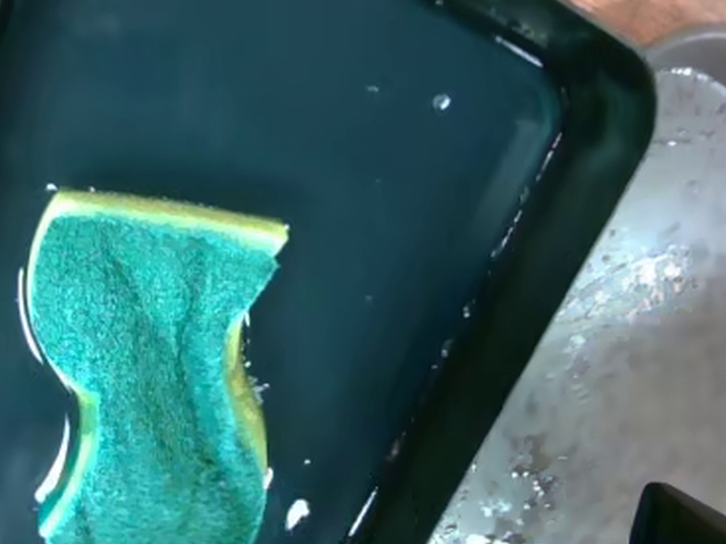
Prompt: Looking from the camera, how much further away is the spot at pixel column 527, row 465 than the spot at pixel column 404, row 238? I need it in centimetres. Answer in a sentence.
Response: Depth difference is 6 centimetres.

Prompt: Judging by depth only, is the spot at pixel column 48, row 471 nearer to the viewer than the spot at pixel column 76, row 38? Answer yes or no.
Response: no

Prompt: What's the difference between how far the spot at pixel column 331, row 414 is and how far the spot at pixel column 12, row 295 is from the camera? I need it in centimetres. Tell me briefly.
Response: Looks like 5 centimetres.

